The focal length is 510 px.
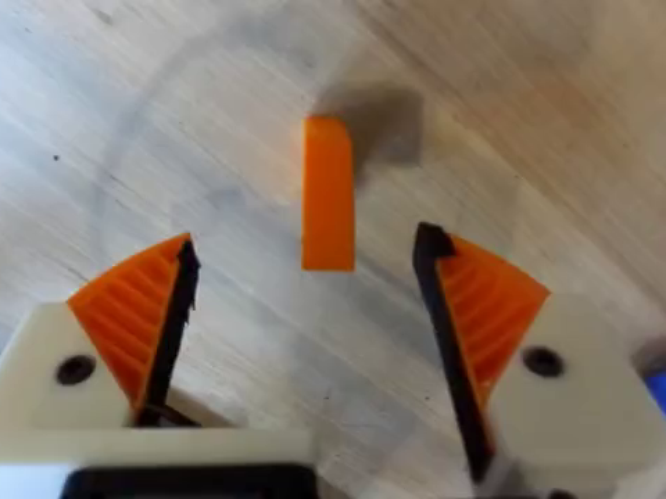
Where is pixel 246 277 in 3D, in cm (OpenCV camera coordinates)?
(-5.0, 1.6, 28.7)

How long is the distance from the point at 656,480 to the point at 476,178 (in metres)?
0.173

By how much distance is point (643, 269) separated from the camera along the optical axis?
305mm

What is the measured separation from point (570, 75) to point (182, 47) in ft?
0.621

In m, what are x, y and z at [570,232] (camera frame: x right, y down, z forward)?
(0.131, -0.010, 0.291)

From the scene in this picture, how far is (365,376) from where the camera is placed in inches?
12.63

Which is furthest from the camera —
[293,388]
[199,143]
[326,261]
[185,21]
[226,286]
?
[293,388]

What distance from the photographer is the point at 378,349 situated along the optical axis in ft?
1.028

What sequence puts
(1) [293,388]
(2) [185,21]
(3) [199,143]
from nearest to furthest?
(2) [185,21] → (3) [199,143] → (1) [293,388]

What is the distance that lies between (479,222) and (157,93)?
0.182 m

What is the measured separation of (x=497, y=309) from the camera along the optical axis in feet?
0.576

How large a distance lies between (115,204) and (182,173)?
40mm

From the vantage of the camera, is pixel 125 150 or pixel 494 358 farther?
pixel 125 150

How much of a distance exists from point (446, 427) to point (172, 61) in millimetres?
278

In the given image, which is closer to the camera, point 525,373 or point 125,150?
point 525,373

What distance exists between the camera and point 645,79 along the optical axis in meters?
0.261

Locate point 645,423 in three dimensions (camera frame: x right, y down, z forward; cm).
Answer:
(8.0, 4.5, 13.6)

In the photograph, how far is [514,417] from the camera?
13.7 cm

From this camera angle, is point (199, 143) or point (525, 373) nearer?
point (525, 373)

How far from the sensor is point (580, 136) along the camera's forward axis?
10.62 inches

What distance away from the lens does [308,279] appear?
290 millimetres

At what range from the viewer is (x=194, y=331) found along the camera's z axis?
29.8cm

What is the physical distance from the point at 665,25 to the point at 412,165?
13.3 centimetres
